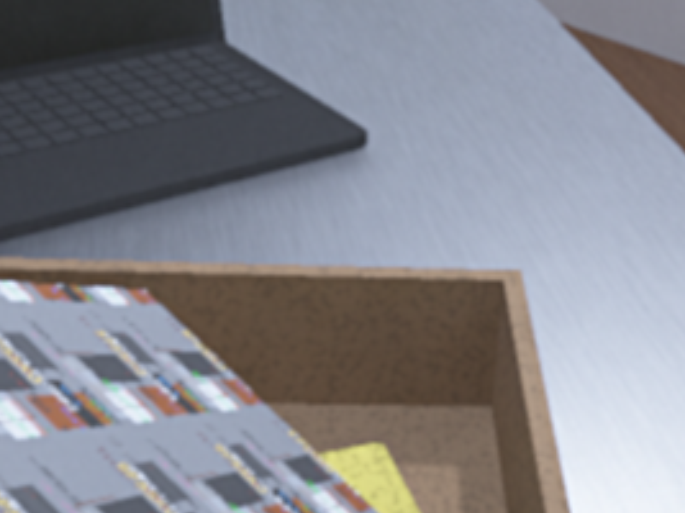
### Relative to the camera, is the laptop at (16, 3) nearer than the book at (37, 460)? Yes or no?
no

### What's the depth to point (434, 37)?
1053 millimetres

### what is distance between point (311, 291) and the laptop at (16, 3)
445 millimetres

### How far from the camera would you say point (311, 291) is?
560 millimetres

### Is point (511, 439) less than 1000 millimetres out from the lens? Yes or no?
yes

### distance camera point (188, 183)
786 millimetres

